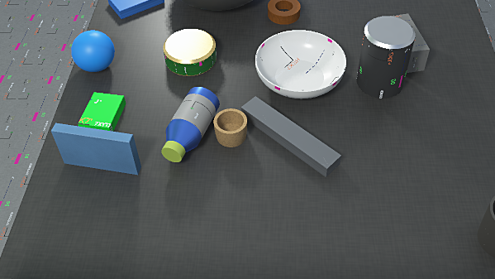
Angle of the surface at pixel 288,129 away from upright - 90°
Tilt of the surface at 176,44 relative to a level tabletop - 0°
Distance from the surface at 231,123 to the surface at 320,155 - 0.143 m
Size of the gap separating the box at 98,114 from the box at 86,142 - 0.045 m
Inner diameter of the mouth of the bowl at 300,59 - 0.139 m
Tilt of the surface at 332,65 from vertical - 51°
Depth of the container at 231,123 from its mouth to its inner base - 0.026 m
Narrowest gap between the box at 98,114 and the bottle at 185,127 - 0.086 m
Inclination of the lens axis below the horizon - 51°
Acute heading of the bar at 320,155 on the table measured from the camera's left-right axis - 45°
